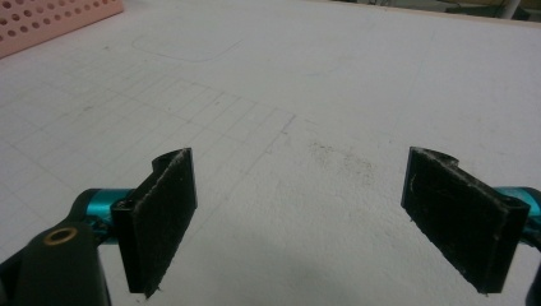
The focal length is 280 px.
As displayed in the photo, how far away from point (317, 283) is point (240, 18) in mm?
372

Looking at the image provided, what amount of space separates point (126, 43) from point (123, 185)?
0.257 metres

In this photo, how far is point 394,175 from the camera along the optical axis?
181 millimetres

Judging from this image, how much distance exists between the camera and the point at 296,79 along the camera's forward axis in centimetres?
27.0

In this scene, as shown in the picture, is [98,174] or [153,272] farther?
[98,174]

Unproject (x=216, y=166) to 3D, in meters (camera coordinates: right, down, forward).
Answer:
(-0.038, 0.010, 0.198)

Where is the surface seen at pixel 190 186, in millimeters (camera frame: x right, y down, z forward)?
(-28, 12, 96)

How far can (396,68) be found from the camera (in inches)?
10.67

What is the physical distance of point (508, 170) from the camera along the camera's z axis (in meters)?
0.176

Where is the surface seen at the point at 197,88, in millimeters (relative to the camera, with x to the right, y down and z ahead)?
(-72, -63, 273)

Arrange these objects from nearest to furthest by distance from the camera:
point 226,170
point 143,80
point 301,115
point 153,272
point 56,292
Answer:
point 56,292 → point 153,272 → point 226,170 → point 301,115 → point 143,80

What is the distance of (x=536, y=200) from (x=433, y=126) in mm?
155

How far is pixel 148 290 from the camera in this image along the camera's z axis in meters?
0.067

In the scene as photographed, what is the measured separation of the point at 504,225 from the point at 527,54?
31.0 centimetres

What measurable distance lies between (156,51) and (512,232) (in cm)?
36.9

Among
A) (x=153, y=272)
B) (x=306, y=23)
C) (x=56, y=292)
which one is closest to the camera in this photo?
(x=56, y=292)

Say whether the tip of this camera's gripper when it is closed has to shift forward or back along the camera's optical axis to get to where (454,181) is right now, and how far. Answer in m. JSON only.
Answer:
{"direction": "back", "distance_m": 0.038}

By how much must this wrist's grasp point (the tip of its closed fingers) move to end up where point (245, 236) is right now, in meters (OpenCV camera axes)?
(-0.023, 0.041, 0.046)

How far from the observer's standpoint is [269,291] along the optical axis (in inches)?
5.37

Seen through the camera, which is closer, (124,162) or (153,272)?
(153,272)

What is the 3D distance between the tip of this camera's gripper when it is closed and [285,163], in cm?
8.2

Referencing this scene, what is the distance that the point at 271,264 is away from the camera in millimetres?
146

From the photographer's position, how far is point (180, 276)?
0.145 metres

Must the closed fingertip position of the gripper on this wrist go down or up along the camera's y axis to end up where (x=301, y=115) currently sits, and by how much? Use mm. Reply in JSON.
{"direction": "up", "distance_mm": 37}

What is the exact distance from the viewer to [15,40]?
0.365m

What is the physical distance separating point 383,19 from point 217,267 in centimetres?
35.7
